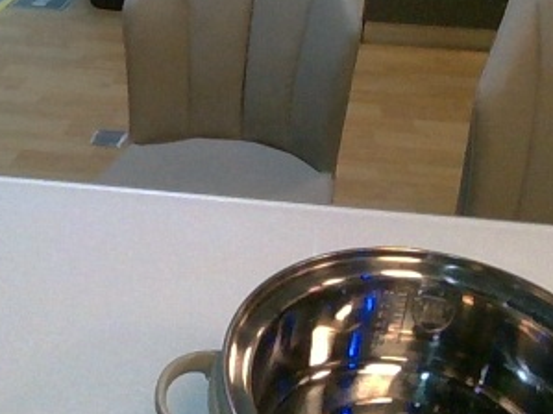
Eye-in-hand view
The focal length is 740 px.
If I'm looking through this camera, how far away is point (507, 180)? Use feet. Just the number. 3.7
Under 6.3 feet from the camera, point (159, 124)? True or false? True
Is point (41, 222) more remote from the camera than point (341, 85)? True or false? False
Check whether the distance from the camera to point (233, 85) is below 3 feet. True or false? False
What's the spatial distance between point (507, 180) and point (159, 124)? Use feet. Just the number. 2.2
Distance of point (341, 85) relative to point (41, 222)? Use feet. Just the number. 2.2
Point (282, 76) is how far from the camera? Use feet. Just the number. 4.5
